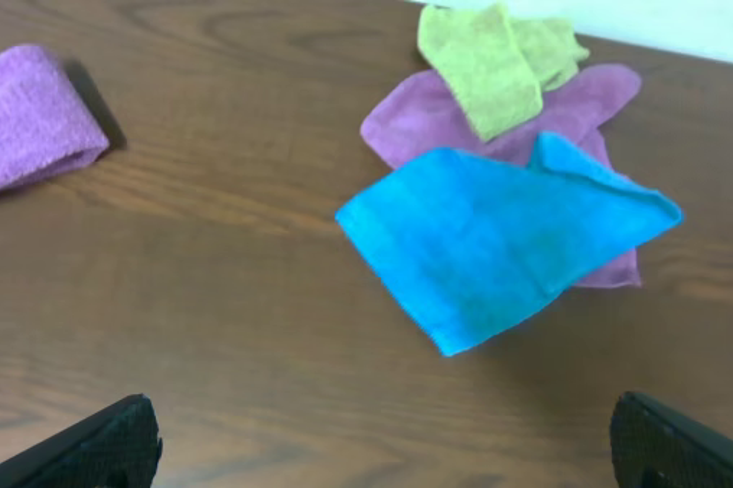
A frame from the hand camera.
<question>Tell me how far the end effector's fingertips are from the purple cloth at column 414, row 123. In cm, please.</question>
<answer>Something like 42.2 cm.</answer>
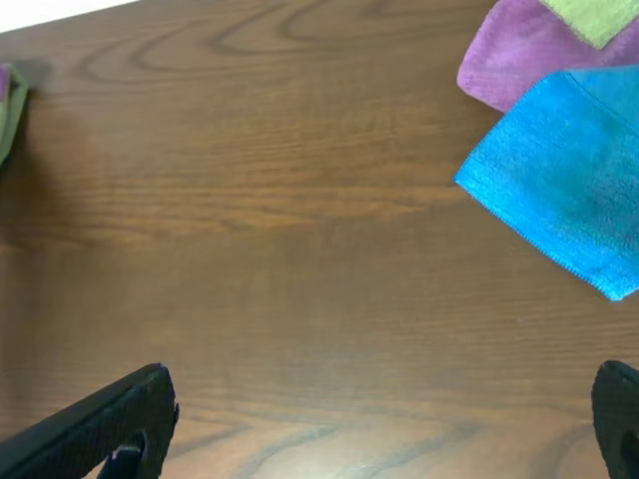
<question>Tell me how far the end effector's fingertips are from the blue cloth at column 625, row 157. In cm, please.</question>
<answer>Something like 33.1 cm.</answer>
